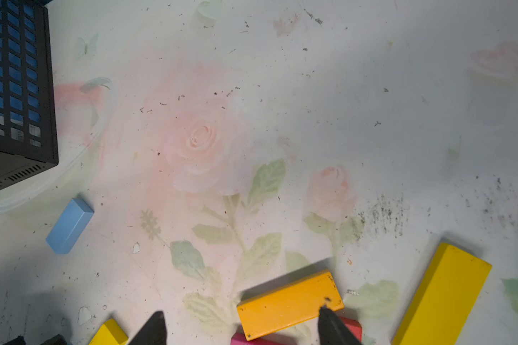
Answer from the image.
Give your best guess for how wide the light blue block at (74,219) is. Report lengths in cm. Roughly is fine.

3 cm

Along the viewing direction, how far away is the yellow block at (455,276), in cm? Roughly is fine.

The camera is 18 cm from the yellow block at (455,276).

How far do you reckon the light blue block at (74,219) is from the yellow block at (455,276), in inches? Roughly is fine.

Looks like 15 in.

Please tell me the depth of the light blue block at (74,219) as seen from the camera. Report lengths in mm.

Roughly 296 mm.

